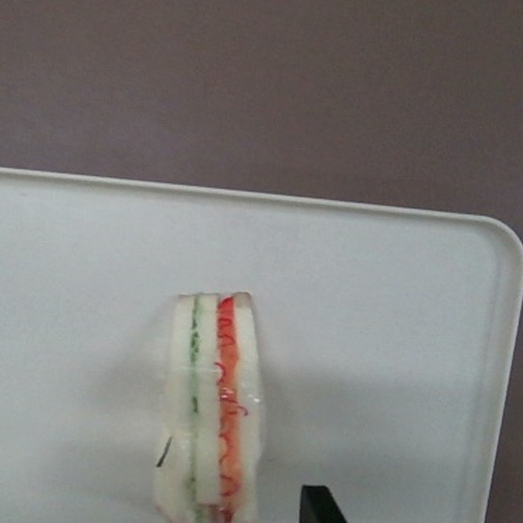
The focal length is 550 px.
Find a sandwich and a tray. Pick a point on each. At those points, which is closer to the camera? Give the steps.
Sandwich: at (213, 420), depth ≈ 29.4 cm
Tray: at (38, 324), depth ≈ 35.3 cm
Compare the depths: 29.4 < 35.3
Closer: sandwich
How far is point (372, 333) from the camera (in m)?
0.353
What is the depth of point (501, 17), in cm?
33.3
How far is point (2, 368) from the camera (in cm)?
35.7
